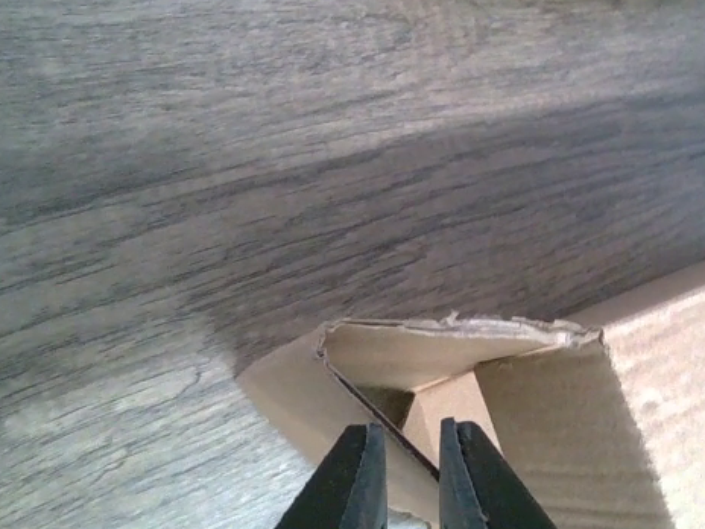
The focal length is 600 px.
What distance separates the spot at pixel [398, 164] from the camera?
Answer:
The spot at pixel [398, 164] sits about 201 millimeters away.
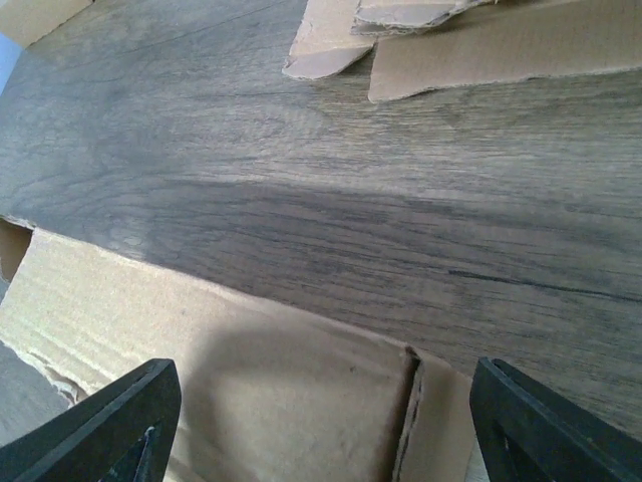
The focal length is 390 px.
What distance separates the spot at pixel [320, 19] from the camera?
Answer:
The spot at pixel [320, 19] sits about 252 millimeters away.
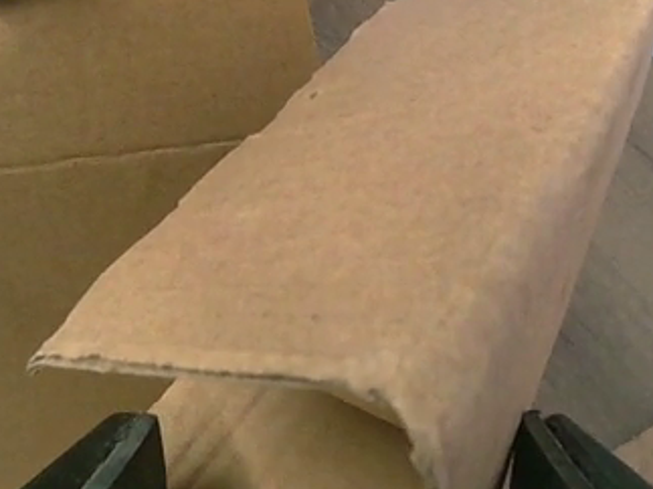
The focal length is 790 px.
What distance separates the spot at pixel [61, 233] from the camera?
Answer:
The spot at pixel [61, 233] sits about 141 millimeters away.
